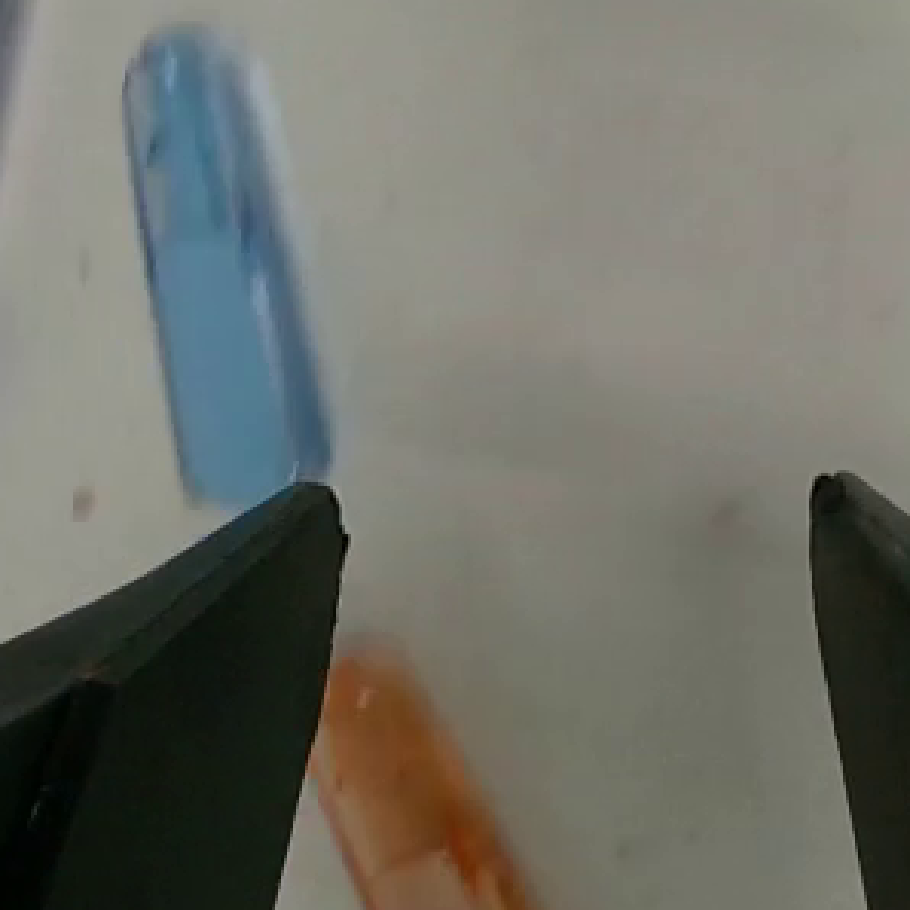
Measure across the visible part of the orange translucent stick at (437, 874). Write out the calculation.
Real size ≈ 2.6 cm
Edges: (368, 909), (499, 843)
Size in the image = √((499 − 368)² + (909 − 843)²) = 147 px
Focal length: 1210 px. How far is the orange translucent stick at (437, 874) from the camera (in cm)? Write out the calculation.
Depth = focal length × real size / size in the image = 1210 × 2.6 / 147 = 21.4 cm
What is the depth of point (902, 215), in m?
0.19
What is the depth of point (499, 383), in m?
0.21
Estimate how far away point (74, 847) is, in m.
0.08
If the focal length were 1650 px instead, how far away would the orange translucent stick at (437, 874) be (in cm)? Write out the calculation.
Depth = focal length × real size / size in the image = 1650 × 2.6 / 147 = 29.2 cm
